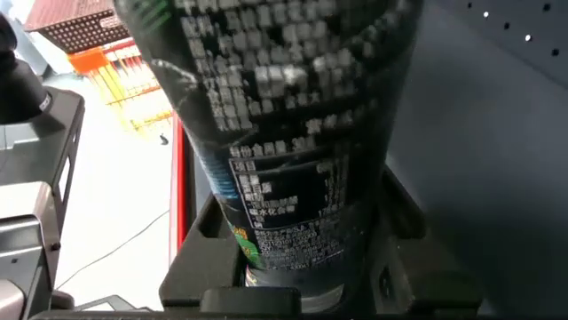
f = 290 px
Is it the surface at <508, 92> or the surface at <512, 269> that's farther from the camera? The surface at <508, 92>.
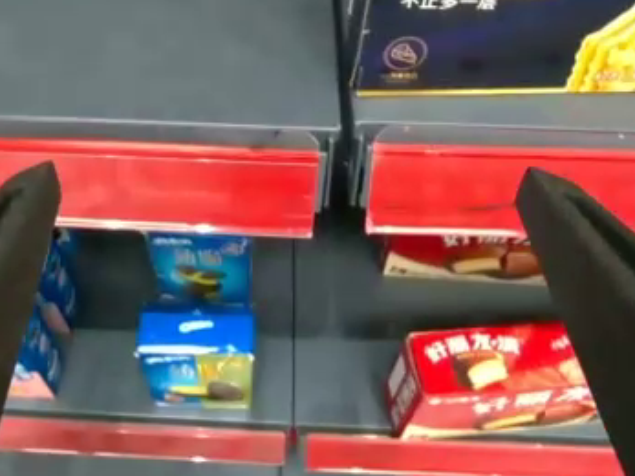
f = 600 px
Is it the surface at <634, 400> or the surface at <229, 429> that's farther from the camera? The surface at <229, 429>.
